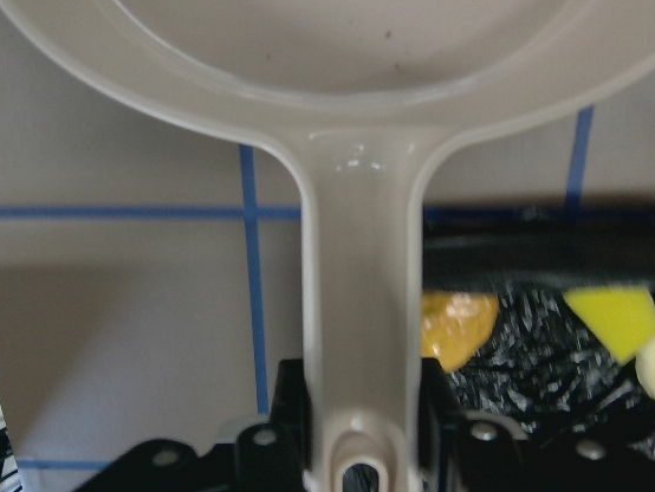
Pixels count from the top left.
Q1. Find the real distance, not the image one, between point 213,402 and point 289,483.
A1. ~43.3 cm

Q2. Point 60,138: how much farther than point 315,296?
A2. ~27.0 cm

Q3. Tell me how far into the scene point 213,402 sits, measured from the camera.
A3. ~50.3 cm

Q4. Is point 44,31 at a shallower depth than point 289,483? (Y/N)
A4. N

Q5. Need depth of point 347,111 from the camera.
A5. ~16.7 cm

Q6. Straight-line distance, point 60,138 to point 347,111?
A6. ~32.5 cm

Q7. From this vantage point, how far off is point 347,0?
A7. ~18.8 cm

